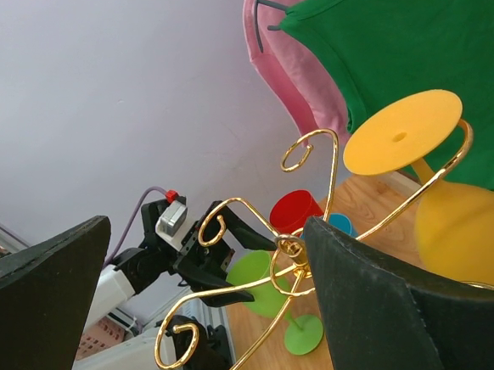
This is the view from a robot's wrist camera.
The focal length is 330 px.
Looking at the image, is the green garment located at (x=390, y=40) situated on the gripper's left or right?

right

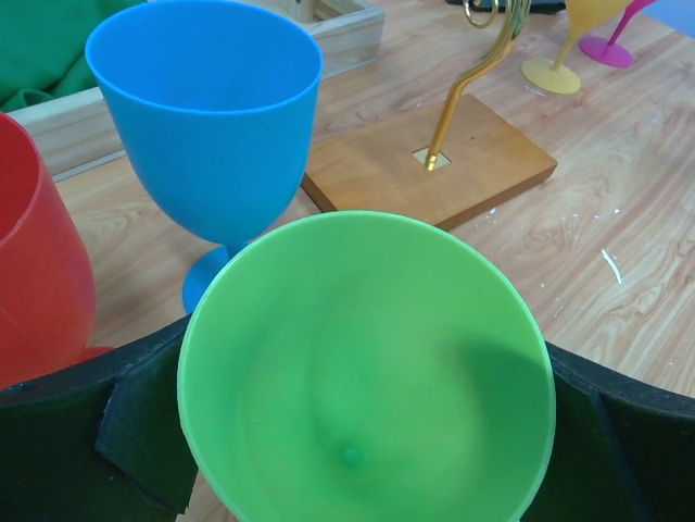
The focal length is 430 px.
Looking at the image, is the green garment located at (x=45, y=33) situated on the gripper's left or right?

left

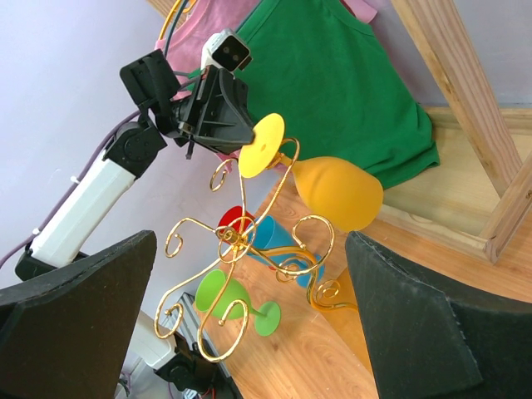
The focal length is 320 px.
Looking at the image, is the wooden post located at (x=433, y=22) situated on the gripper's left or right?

right

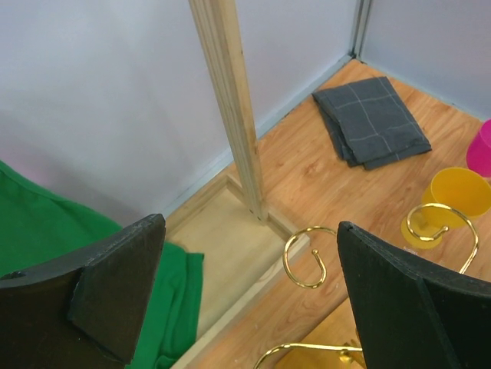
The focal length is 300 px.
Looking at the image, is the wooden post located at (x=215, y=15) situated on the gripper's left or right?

left

